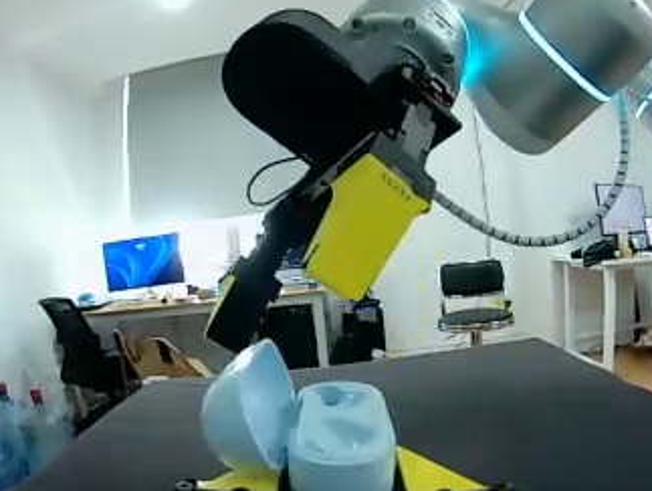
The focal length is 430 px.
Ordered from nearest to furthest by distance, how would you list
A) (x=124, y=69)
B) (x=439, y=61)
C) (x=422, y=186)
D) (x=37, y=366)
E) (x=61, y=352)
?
1. (x=422, y=186)
2. (x=439, y=61)
3. (x=37, y=366)
4. (x=61, y=352)
5. (x=124, y=69)

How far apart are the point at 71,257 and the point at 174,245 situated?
784mm

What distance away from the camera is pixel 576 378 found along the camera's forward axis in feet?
1.448

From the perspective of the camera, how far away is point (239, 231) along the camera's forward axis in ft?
9.506

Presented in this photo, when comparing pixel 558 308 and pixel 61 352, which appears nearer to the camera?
pixel 61 352

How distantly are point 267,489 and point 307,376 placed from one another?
552 millimetres

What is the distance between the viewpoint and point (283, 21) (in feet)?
0.615

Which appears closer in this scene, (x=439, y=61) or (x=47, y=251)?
(x=439, y=61)

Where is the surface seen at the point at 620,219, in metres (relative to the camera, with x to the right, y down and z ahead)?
(1.921, -0.224, 2.307)

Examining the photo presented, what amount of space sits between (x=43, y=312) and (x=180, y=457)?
8.072 feet

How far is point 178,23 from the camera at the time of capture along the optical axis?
7.820ft

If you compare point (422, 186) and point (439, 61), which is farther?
point (439, 61)

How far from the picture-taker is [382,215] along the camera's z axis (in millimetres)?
125

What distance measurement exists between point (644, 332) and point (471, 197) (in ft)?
5.469

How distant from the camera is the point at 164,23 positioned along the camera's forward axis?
2.348 meters

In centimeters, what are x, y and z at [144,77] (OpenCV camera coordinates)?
(-142.9, -135.2, 296.9)

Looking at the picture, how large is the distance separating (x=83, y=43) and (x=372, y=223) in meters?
3.051

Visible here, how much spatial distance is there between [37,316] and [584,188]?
375.6 cm

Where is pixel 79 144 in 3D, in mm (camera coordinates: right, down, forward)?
(-1866, -811, 2793)

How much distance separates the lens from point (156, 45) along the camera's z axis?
2.593 metres

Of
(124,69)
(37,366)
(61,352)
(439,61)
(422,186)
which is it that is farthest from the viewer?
(124,69)

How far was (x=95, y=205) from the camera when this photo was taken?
116.55 inches

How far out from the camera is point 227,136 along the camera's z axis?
2.923 metres
